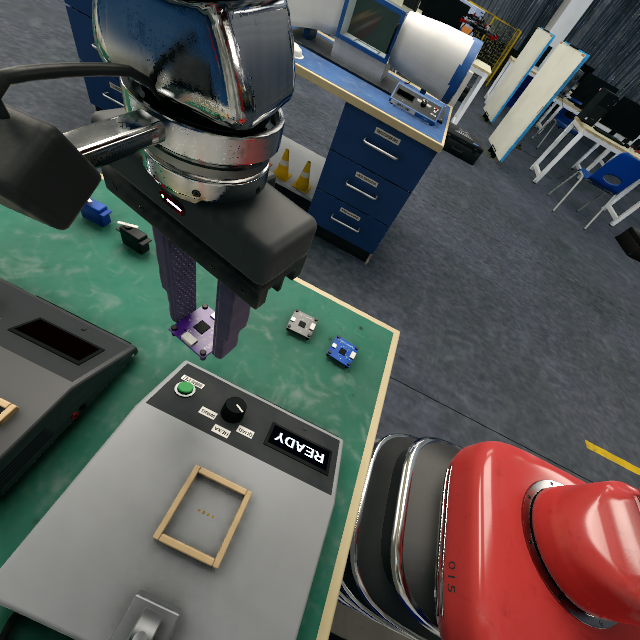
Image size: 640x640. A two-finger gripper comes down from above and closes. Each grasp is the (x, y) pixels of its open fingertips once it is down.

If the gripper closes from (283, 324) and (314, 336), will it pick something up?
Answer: Yes

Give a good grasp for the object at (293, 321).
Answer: [[284, 315], [318, 332]]

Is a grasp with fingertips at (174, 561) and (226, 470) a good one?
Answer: Yes

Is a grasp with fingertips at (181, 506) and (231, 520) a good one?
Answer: No

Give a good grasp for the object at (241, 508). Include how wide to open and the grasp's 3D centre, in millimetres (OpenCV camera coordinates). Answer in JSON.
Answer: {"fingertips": [[163, 500], [248, 525]], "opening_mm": 86, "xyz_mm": [-112, 191, 292]}

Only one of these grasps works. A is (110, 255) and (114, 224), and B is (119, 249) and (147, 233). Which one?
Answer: B

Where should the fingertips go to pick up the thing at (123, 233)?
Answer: [[111, 229], [156, 255]]

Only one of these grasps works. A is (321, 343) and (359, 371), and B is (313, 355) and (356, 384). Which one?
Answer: A

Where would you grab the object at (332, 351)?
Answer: [[325, 341], [358, 361]]

